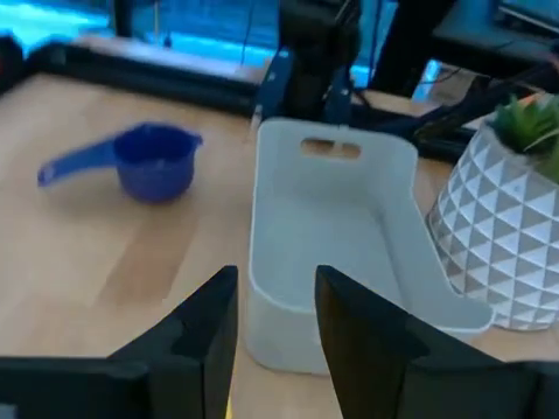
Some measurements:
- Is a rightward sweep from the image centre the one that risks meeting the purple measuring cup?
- No
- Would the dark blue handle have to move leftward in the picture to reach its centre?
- No
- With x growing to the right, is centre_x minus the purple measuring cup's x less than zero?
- No
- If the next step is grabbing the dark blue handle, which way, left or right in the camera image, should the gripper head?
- Left
